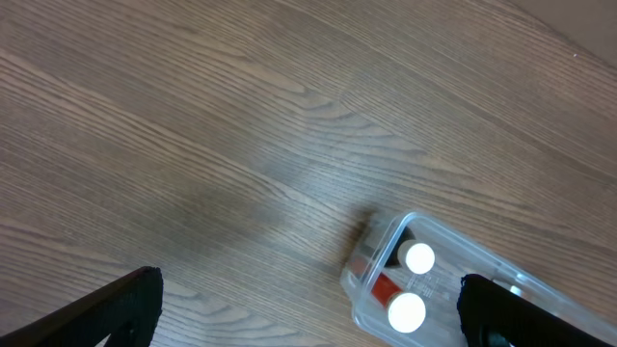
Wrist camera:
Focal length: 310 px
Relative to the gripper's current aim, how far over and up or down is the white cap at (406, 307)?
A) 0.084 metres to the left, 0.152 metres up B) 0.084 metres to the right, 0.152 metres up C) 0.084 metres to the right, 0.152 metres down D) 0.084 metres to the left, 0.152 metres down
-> C)
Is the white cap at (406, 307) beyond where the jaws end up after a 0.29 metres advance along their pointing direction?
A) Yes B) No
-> B)
